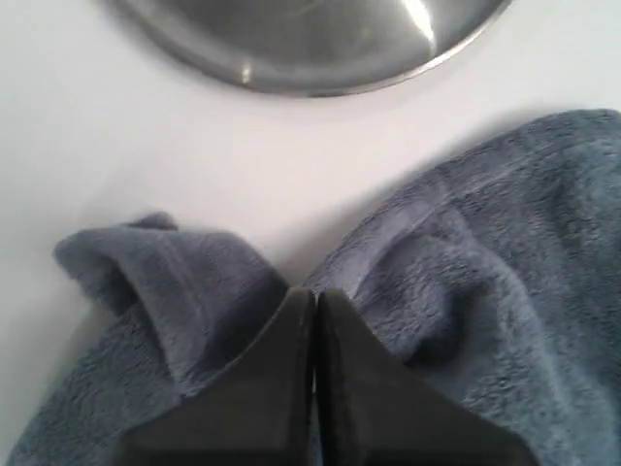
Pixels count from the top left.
Is the gripper to the left of the towel located at (486,262) in the image? True or false?
True

how far in front of the tool tip is the plate located at (310,38), along the approach
No need to be exact. Tell me briefly.
177 mm from the fingertips.

The towel located at (486,262): still ahead of the fingertips after they advance 200 mm in the direction they face? True or false?
False

